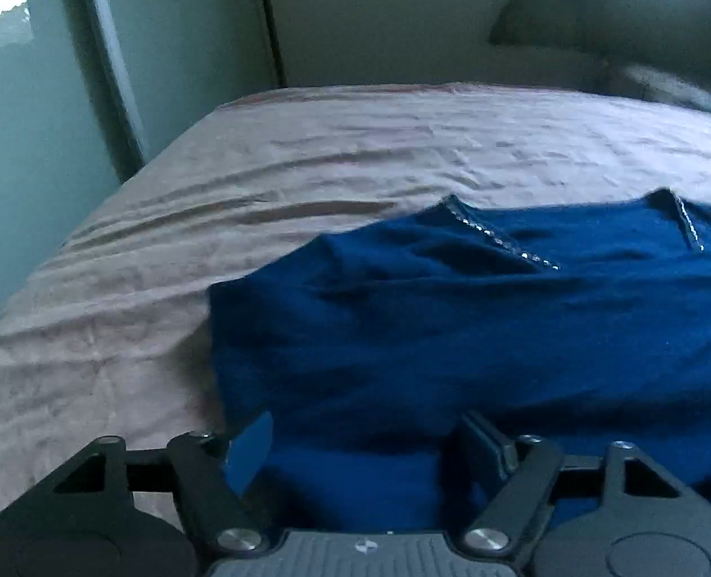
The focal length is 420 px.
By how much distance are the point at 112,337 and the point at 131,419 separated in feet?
0.220

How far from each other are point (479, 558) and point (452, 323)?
130 millimetres

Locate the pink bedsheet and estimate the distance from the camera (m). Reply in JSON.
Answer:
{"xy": [268, 184], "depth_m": 0.339}

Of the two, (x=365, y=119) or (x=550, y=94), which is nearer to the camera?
(x=365, y=119)

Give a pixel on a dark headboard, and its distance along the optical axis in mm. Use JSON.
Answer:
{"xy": [623, 7], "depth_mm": 955}

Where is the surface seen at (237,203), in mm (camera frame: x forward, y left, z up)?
(318, 93, 68)

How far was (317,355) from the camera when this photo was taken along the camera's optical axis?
0.558ft

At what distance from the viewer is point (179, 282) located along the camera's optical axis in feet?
0.811

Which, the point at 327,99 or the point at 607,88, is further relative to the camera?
the point at 607,88

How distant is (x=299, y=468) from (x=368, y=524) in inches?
1.21

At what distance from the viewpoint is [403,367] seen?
0.533ft

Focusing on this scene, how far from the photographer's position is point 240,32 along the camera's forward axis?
1.140m

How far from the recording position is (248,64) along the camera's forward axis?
1222mm

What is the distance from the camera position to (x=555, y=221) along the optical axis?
0.249 meters

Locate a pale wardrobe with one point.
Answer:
(2, 108)

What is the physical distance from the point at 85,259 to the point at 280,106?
0.366m

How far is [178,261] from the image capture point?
0.872 feet

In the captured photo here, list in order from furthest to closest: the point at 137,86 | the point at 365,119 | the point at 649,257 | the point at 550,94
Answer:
the point at 137,86 > the point at 550,94 > the point at 365,119 > the point at 649,257

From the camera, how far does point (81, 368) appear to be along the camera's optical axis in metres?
0.199

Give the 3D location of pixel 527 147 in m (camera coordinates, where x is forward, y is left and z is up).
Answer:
(0.359, -0.161, 0.136)
